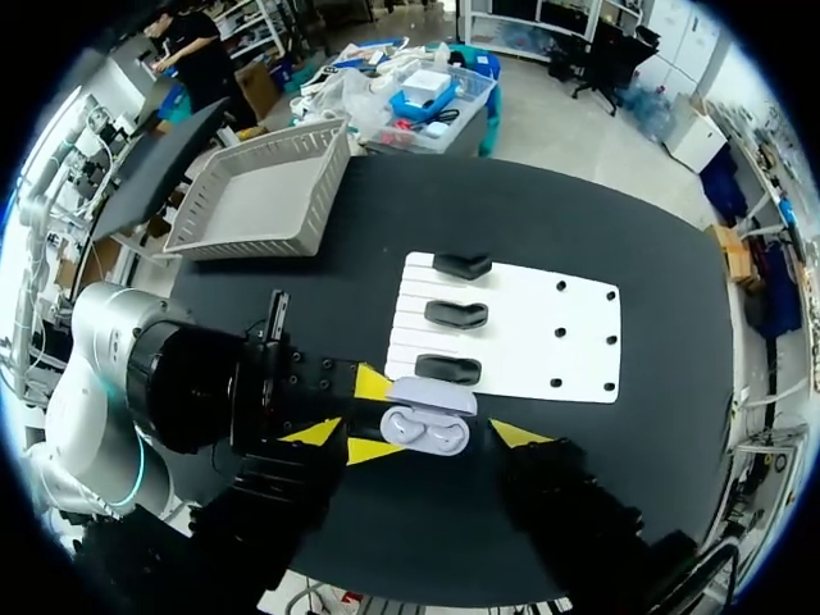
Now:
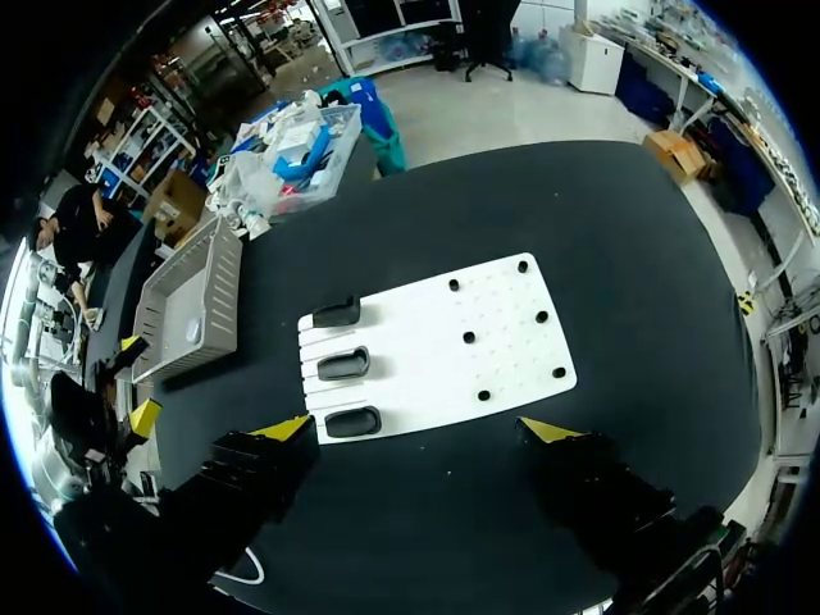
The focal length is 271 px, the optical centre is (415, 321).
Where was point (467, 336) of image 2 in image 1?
[559, 330]
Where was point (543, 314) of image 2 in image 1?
[614, 338]
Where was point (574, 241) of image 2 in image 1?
[648, 294]
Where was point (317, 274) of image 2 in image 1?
[437, 219]
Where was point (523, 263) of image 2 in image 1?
[612, 293]
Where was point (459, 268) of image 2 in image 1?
[569, 274]
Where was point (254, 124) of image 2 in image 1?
[363, 49]
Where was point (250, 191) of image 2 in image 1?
[348, 109]
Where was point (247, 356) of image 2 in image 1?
[325, 267]
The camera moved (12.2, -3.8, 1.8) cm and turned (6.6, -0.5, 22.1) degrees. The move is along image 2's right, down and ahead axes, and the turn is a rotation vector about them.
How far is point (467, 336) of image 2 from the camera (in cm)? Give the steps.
Same point in image 1: (559, 330)
Lens distortion: too large to triangulate
Estimated depth ≈ 27.2 cm
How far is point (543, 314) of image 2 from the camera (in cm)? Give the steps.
Same point in image 1: (614, 338)
Lens distortion: too large to triangulate
Estimated depth ≈ 25.9 cm
